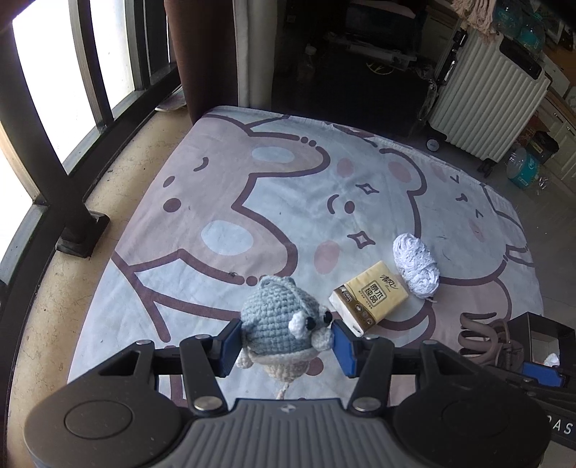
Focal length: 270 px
### Estimate the distance from the camera to the cartoon bear blanket at x=281, y=202. Use a full sentence.
In this image, the depth of the cartoon bear blanket at x=281, y=202 is roughly 35.0 centimeters.

### Range to the dark cabinet at x=342, y=61? Use a full sentence.
The camera is separated from the dark cabinet at x=342, y=61 by 58.6 centimeters.

### Is the grey-blue crocheted animal toy at x=279, y=324 more distant from the camera than 30 centimeters?
No

### Is the point at x=332, y=155 further back in the scene than the point at x=126, y=370?
Yes

### Farther one, the point at x=66, y=319 or the point at x=424, y=106? Use a full sentence.
Depth comparison of the point at x=66, y=319 and the point at x=424, y=106: the farther is the point at x=424, y=106.

